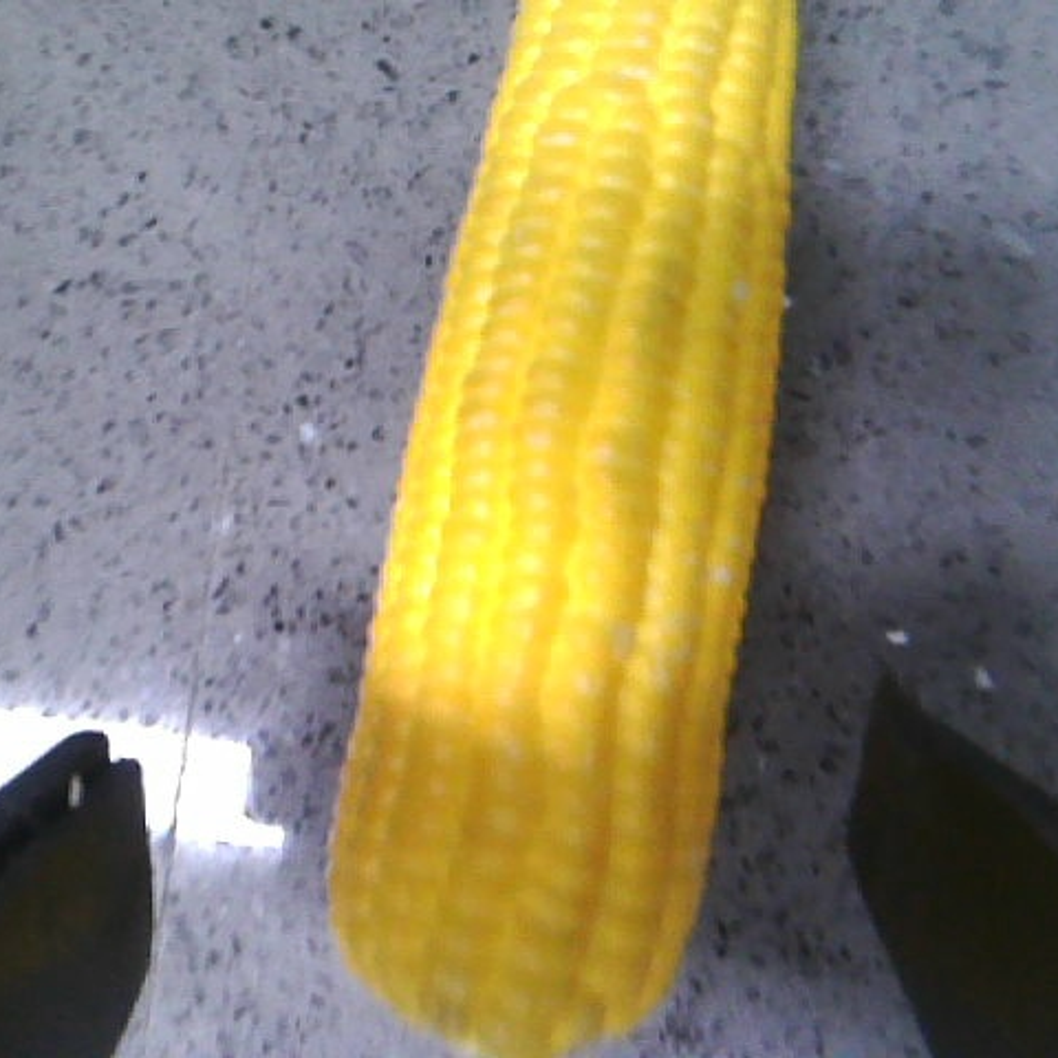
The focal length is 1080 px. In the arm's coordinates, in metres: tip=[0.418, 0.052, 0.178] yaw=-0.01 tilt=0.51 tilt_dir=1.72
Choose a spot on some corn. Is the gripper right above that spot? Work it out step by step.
Corn: pixel (591, 554)
Where the gripper would land: (509, 788)
Offset right in the image ≈ 0.010 m
Offset up in the image ≈ 0.027 m
Image right, in the arm's axes = (cos(yaw), sin(yaw)) = (cos(-0.01), sin(-0.01)) = (1.000, -0.010)
Image up, in the arm's axes = (-sin(yaw), cos(yaw)) = (0.010, 1.000)
Move = offset right * image right + offset up * image up = 0.010 * (1.000, -0.010) + 0.027 * (0.010, 1.000) = (0.010, 0.027) m
Goal = tip + move = (0.418, 0.052) + (0.010, 0.027) = (0.428, 0.079) m
Length of the move = sqrt(0.010^2 + 0.027^2) = 0.029 m
Lined up (within 0.02 m)? 0.029 >= 0.02, so no
